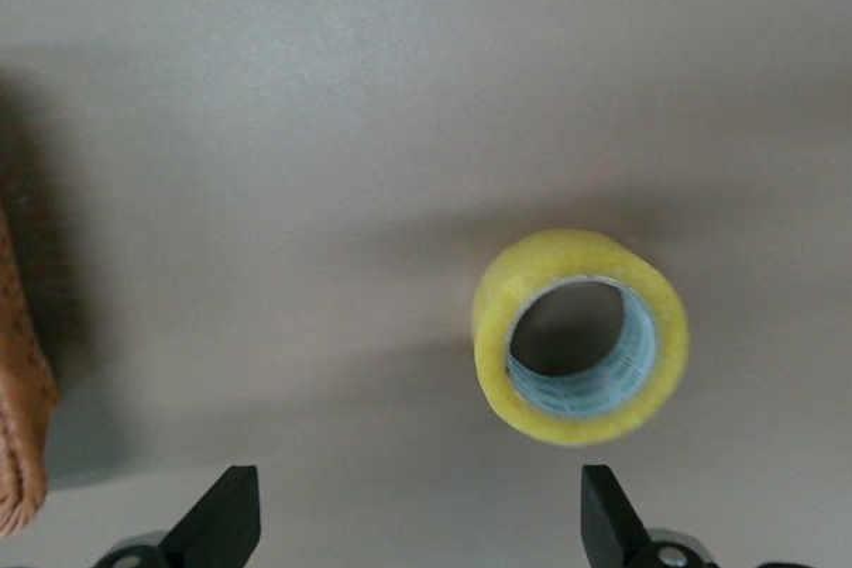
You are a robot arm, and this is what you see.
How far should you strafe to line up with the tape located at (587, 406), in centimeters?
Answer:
Roughly 8.1cm to the right for the tape located at (587, 406).
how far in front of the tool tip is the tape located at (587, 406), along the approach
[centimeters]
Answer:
Estimated 12.8cm.
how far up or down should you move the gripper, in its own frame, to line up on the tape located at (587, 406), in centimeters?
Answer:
The gripper's vertical error to the tape located at (587, 406), expressed in its own frame, is 2.2cm down.
